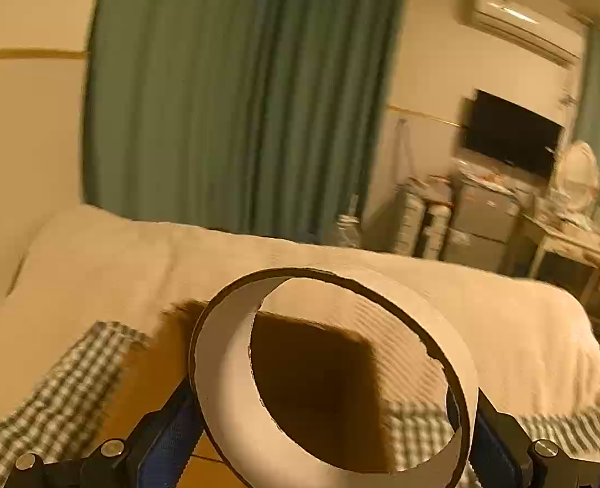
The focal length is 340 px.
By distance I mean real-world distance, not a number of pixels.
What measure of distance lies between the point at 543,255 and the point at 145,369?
2228 mm

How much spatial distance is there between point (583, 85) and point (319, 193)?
222.7cm

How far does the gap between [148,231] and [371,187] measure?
1.780m

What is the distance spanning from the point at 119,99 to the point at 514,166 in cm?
229.6

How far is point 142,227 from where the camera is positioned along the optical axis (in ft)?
2.495

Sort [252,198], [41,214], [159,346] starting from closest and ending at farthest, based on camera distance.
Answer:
1. [159,346]
2. [41,214]
3. [252,198]

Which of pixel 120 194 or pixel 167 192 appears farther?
pixel 167 192

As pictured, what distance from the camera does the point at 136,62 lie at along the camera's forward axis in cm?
97.1

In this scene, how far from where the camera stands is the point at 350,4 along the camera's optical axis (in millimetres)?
1916

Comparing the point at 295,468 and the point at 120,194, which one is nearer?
the point at 295,468

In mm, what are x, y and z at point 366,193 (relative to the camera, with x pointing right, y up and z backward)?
(447, 352, -2284)

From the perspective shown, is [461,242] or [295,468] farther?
[461,242]

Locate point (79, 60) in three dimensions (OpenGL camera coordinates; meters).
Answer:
(-0.605, 0.519, -0.688)

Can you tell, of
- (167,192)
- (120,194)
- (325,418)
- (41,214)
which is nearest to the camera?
(325,418)

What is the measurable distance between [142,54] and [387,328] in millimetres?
1175

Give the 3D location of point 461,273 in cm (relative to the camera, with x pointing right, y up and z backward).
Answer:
(34.9, -5.9, -67.9)

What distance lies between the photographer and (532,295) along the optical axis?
2.079 feet

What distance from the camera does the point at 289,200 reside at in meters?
2.425

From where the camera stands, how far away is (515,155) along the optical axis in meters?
1.947

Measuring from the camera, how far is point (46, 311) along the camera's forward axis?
0.459 meters

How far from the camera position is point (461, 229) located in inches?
73.55

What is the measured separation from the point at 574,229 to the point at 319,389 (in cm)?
231.7

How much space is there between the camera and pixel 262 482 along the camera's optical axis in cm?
10.2
